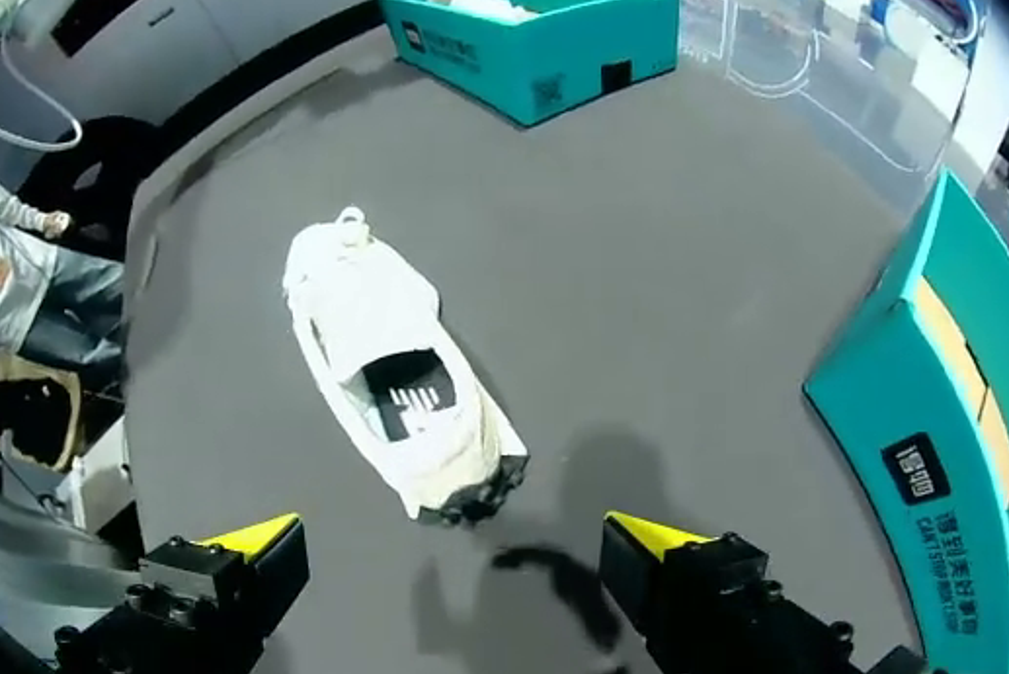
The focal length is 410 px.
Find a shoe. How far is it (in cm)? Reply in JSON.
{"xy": [401, 395], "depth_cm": 28.3}
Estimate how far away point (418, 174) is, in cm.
42.8
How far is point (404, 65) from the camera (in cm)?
56.5
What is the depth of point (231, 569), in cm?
6.9
